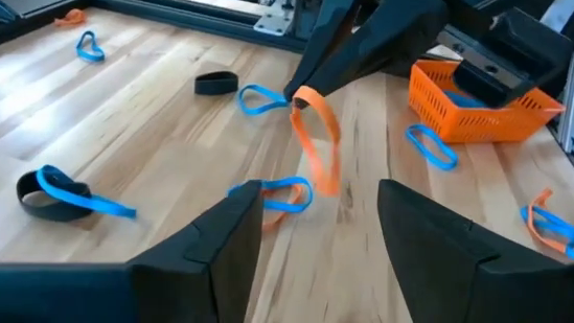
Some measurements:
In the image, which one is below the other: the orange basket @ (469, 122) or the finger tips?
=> the finger tips
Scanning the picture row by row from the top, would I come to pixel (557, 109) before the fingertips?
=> yes
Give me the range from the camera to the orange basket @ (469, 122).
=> 37.4 cm
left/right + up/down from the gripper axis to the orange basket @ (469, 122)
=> right: 18.4 cm, then down: 5.7 cm
